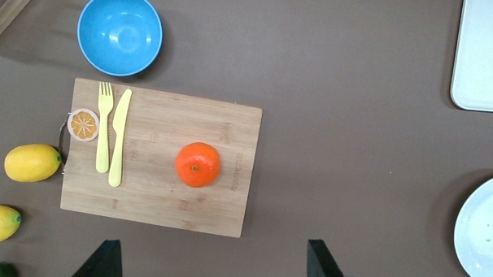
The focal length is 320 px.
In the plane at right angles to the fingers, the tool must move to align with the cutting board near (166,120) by 4.4 inches to the left and 1.6 inches up.
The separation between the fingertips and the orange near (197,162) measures 13.4 inches.
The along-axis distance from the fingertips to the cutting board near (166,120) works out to 15.4 inches.
